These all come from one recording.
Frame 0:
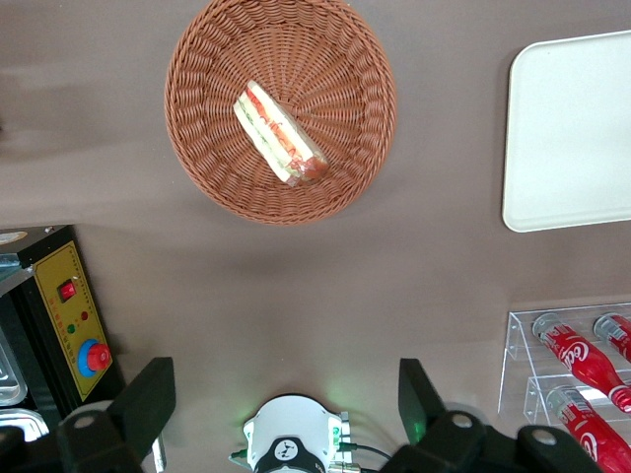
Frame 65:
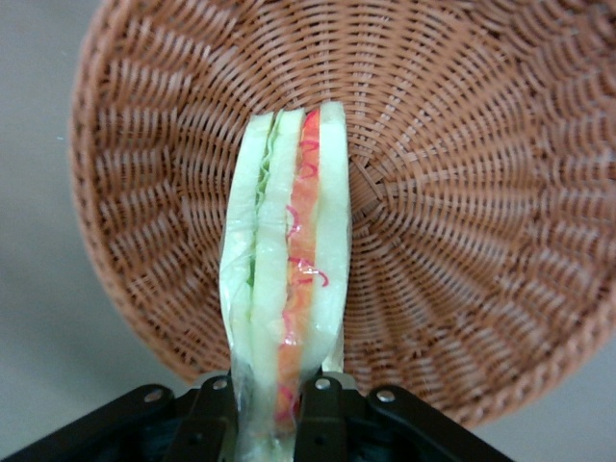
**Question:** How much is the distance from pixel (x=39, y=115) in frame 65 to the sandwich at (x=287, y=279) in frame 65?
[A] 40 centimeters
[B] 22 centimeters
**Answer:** [B]

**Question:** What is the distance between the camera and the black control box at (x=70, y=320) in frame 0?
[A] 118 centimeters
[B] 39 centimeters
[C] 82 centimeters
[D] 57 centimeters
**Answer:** [D]

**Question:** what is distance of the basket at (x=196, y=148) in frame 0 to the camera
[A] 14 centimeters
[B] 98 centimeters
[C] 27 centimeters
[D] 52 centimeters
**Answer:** [D]

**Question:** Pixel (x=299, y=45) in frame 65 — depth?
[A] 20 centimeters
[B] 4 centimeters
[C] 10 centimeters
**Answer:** [A]

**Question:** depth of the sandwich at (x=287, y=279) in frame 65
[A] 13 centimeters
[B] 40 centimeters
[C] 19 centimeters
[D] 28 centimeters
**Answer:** [A]

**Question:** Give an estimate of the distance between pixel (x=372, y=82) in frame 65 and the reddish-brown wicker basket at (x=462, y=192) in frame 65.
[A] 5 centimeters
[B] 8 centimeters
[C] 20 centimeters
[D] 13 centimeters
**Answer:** [B]

